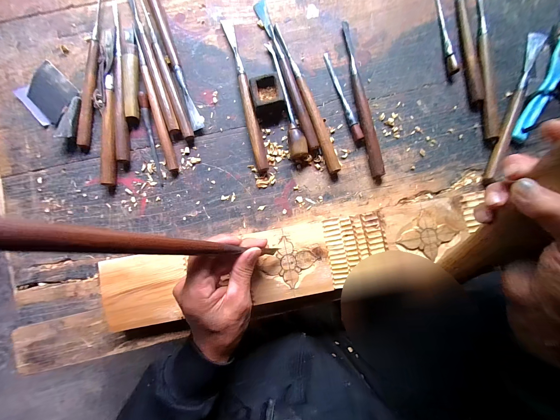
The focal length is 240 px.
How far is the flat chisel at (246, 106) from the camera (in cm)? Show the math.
Endpoints: (226, 19), (264, 175)
Physical size: about 25.0 cm
Size in the image = sqrt((264 - 226)^2 + (175 - 19)^2) = 161 px
Distance = focal length * physical size / size in the image = 240 * 25.0 / 161 = 37.3 cm
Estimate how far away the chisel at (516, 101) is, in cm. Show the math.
Endpoints: (539, 32), (485, 186)
Physical size: about 25.6 cm
Size in the image = sqrt((539 - 485)^2 + (186 - 32)^2) = 163 px
Distance = focal length * physical size / size in the image = 240 * 25.6 / 163 = 37.7 cm
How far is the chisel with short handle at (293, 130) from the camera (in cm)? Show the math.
Endpoints: (270, 42), (298, 162)
Physical size: about 18.9 cm
Size in the image = sqrt((298 - 270)^2 + (162 - 42)^2) = 123 px
Distance = focal length * physical size / size in the image = 240 * 18.9 / 123 = 36.9 cm
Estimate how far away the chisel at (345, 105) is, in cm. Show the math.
Endpoints: (327, 52), (361, 146)
Physical size: about 15.7 cm
Size in the image = sqrt((361 - 327)^2 + (146 - 52)^2) = 100 px
Distance = focal length * physical size / size in the image = 240 * 15.7 / 100 = 37.7 cm
